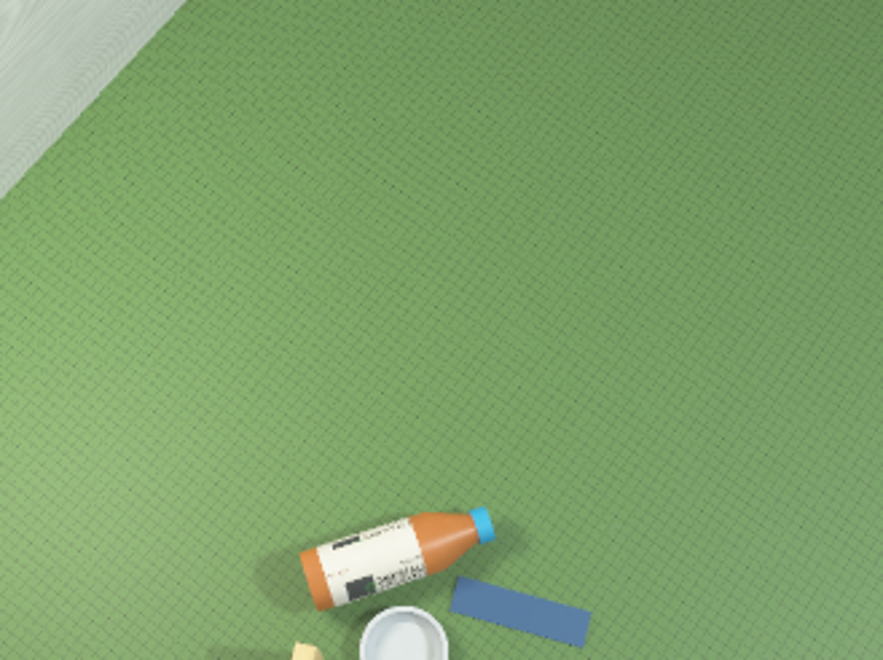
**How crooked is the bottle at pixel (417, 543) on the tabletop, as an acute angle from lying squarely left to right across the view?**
19°.

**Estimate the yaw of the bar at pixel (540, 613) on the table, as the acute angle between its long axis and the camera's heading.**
80°.

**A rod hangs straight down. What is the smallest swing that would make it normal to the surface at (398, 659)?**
0°.

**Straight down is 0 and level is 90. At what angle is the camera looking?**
22°.

